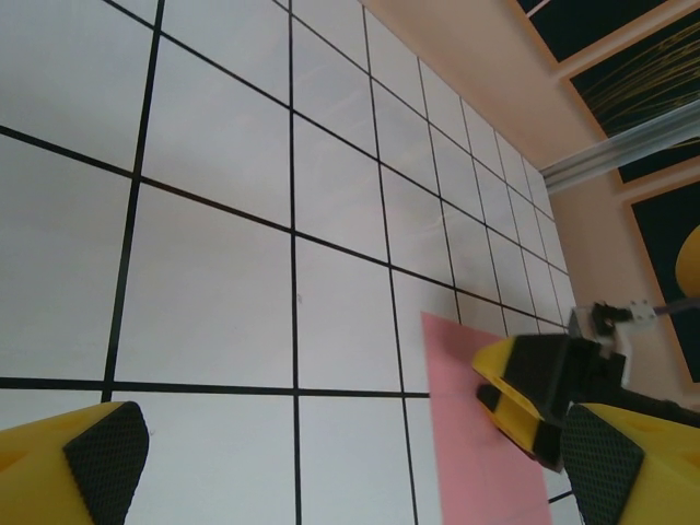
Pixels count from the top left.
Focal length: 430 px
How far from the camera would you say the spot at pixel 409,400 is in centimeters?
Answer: 31.5 cm
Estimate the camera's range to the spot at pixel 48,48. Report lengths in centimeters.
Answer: 20.0 cm
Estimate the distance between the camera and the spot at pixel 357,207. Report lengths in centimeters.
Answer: 34.1 cm
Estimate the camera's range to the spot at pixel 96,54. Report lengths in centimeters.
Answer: 21.7 cm
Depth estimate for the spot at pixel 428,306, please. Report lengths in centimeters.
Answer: 37.3 cm
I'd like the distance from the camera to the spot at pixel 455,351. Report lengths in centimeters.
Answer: 38.3 cm
